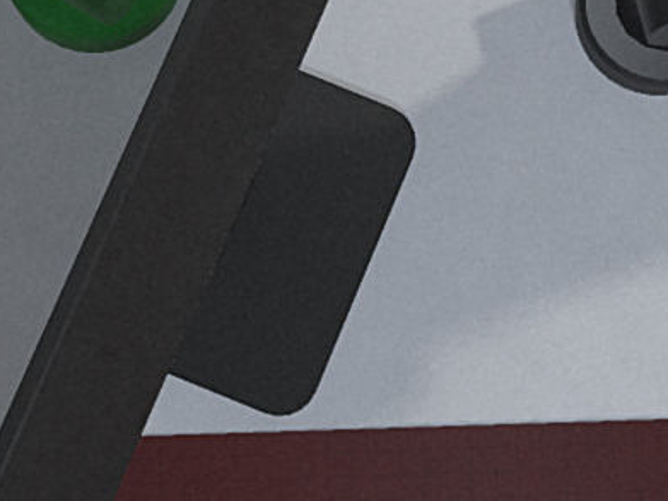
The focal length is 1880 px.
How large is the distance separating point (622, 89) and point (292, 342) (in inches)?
11.08

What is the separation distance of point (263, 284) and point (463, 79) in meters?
0.194

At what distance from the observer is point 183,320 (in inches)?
43.43

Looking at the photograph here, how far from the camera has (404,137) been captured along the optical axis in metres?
1.253

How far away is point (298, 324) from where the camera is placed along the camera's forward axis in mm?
1237

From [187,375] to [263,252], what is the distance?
9.4 centimetres

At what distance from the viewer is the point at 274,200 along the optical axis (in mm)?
1248

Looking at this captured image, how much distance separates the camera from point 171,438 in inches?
77.30

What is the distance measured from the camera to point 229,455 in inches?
77.16

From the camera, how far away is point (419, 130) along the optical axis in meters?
1.263

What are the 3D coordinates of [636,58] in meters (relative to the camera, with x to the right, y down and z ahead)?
(0.200, -0.127, 1.232)

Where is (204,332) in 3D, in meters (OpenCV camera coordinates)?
(-0.085, 0.053, 1.237)

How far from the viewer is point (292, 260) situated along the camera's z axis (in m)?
1.243

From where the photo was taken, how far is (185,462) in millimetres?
1960

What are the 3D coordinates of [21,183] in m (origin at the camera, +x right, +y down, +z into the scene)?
(-0.207, -0.045, 1.263)
